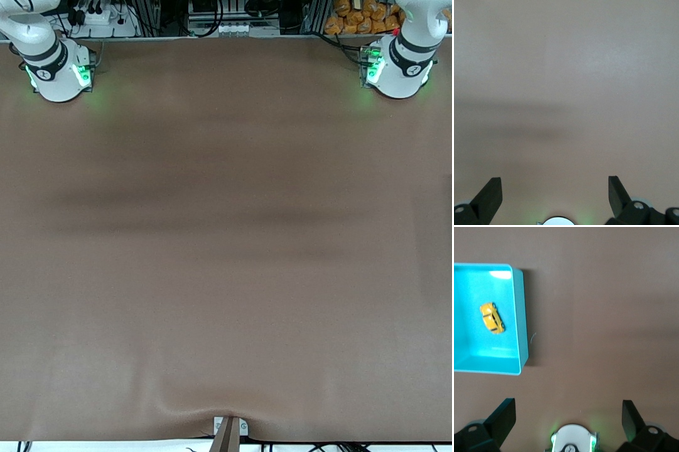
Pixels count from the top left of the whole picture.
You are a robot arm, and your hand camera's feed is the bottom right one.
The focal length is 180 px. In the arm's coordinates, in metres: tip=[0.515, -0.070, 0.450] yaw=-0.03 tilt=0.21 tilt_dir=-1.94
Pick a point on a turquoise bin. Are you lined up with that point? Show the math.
Turquoise bin: pixel (519, 320)
Where the gripper would land: (586, 321)
Gap right in the picture ≈ -0.199 m
Gap up in the picture ≈ 0.016 m
Picture right, in the arm's axes = (cos(yaw), sin(yaw)) = (cos(-0.03), sin(-0.03)) = (1.000, -0.030)
Picture up, in the arm's axes = (-sin(yaw), cos(yaw)) = (0.030, 1.000)
Move = gap right × picture right + gap up × picture up = -0.199 × (1.000, -0.030) + 0.016 × (0.030, 1.000) = (-0.199, 0.022) m
Target = tip + move = (0.515, -0.070) + (-0.199, 0.022) = (0.316, -0.048) m
Length of the move = √((-0.199)² + 0.022²) = 0.200 m
Lined up (within 0.02 m)? 0.200 ≥ 0.02, so no
